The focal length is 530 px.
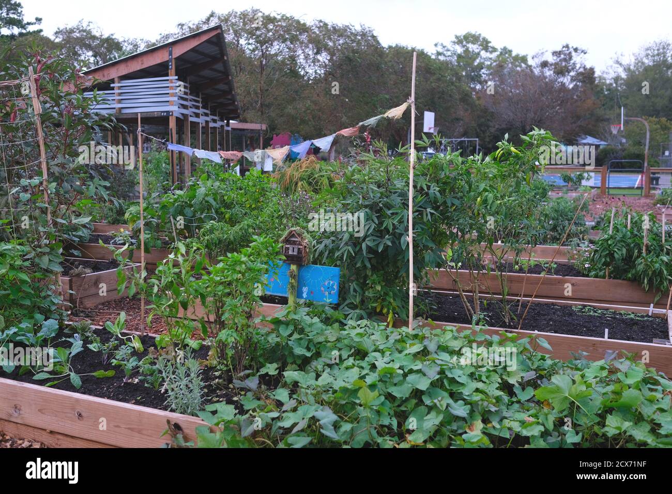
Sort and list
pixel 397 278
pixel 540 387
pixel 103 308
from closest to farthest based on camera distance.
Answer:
pixel 540 387 < pixel 397 278 < pixel 103 308

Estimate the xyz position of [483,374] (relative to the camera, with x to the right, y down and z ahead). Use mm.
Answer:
(809, 701, 2924)

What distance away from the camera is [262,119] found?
21.7m

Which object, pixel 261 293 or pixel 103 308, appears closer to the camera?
pixel 261 293

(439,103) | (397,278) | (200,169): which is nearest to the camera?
(397,278)

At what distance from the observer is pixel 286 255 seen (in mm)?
3967

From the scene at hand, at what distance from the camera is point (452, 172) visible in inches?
173

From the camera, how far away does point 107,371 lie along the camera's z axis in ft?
11.5

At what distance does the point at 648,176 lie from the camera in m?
17.9

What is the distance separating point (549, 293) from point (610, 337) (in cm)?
143

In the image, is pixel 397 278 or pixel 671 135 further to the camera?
pixel 671 135

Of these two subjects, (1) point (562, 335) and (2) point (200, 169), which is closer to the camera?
(1) point (562, 335)

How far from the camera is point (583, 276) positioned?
20.7ft

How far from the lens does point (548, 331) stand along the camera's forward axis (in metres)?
4.61

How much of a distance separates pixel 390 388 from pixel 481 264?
7.96 ft

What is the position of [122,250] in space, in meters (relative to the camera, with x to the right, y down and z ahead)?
(-1.50, 0.02, 3.72)

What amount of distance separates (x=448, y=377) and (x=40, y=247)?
344 cm

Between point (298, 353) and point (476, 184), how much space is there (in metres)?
2.17

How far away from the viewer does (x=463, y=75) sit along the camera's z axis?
35.9 m

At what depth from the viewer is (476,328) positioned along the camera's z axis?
3.63m

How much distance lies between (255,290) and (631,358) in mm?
2474

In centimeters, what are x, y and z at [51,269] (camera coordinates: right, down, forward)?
(-230, 18, 430)

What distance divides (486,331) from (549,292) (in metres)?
2.06
